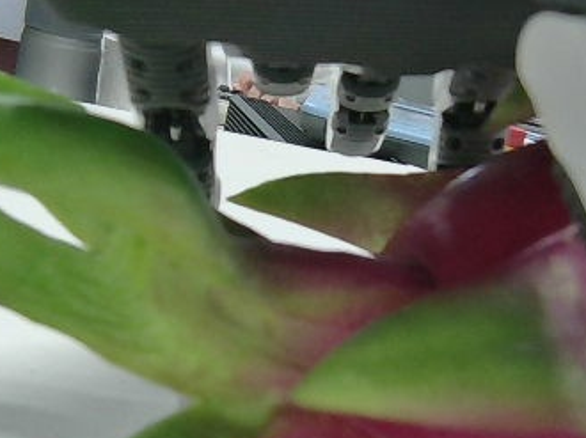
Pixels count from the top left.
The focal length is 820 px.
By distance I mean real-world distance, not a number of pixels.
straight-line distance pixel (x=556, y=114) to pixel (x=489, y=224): 5.7 centimetres
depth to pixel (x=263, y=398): 13.2 centimetres
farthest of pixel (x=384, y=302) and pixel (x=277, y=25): pixel (x=384, y=302)
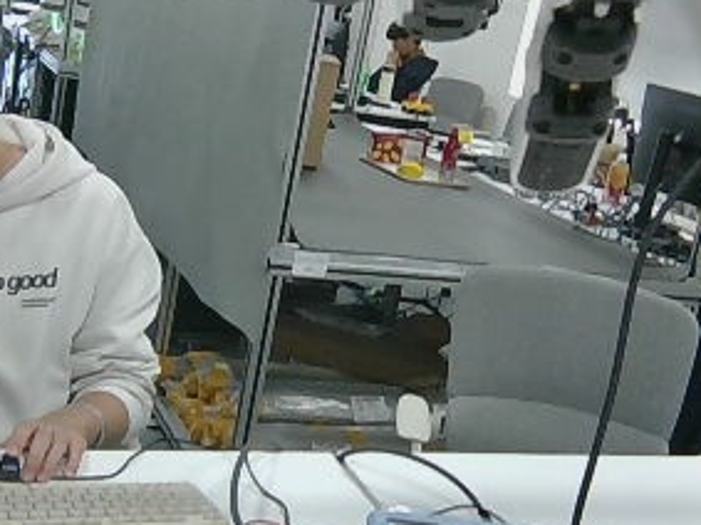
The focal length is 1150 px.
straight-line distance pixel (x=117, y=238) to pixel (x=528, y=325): 87.7 centimetres
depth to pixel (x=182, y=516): 116.0 centimetres
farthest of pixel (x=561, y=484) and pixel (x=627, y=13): pixel (x=561, y=484)
